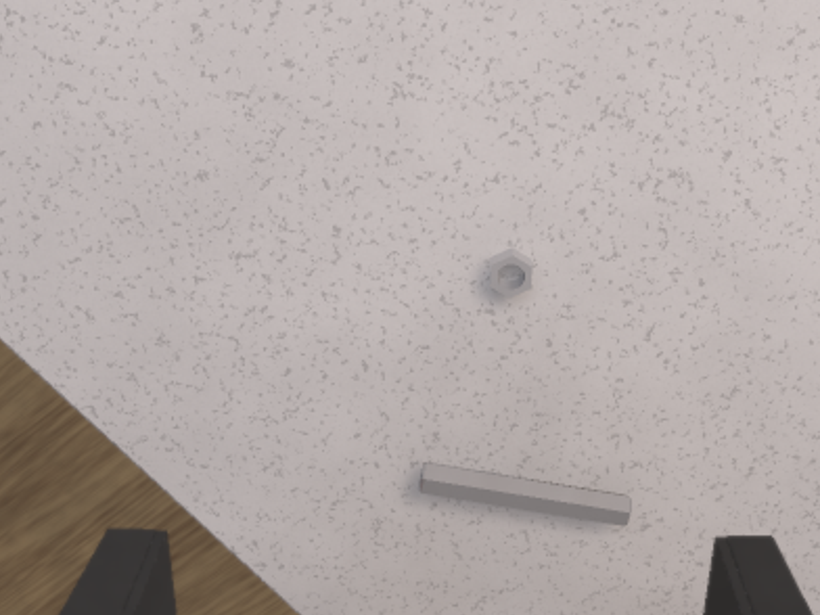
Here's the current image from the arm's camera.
1. Is the gripper pointing at the spot at pixel [816, 459] tightly enough, meaning within 2 inches? Answer yes or no.
No.
2. how much further does the gripper need to advance to be level with the nut @ [519, 281]
Reply in plain English.
For the fingertips to be even with the nut @ [519, 281], the arm must advance 4.8 inches.
3. what's the forward distance to the driver bit @ [526, 494] from the fingertips along the tool axis
Reply in plain English.
Ignoring sideways offset, the driver bit @ [526, 494] is ahead of the fingertips along the approach axis by 4.6 inches.
4. If the gripper were to line up with the driver bit @ [526, 494], would it shift left or right? Reply in plain English.
Measured against the claw, the driver bit @ [526, 494] lies right.
5. In this wrist-cam shot, is the nut @ [519, 281] on the left or the right side of the fingers? Reply in plain English.
Relative to the end effector, the nut @ [519, 281] falls on the right.
